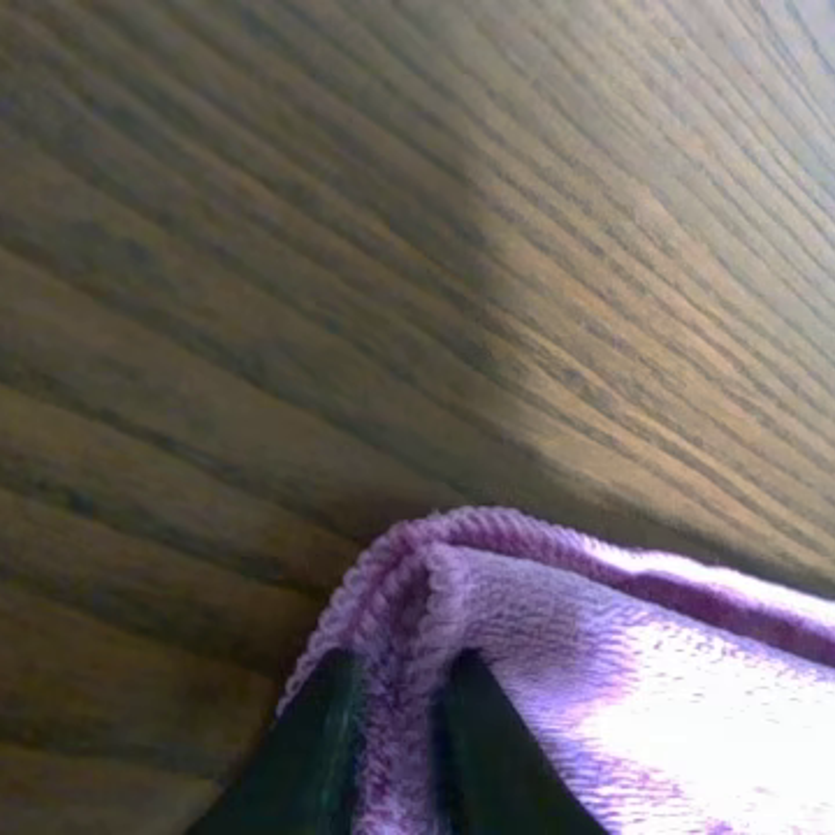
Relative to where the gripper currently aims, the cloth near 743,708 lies 67 mm to the right and 40 mm down.
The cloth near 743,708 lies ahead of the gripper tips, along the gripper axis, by 33 mm.
